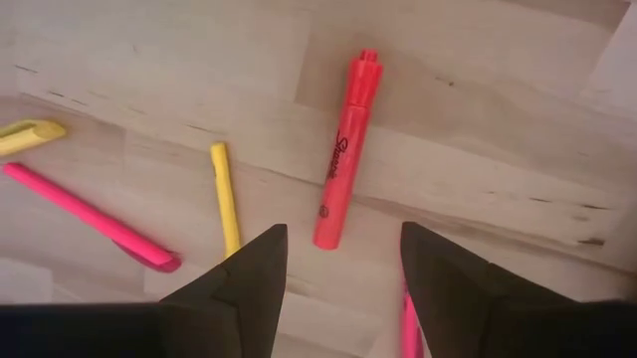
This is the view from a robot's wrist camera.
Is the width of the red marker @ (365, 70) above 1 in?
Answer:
No
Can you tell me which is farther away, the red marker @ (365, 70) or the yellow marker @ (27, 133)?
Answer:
yellow marker
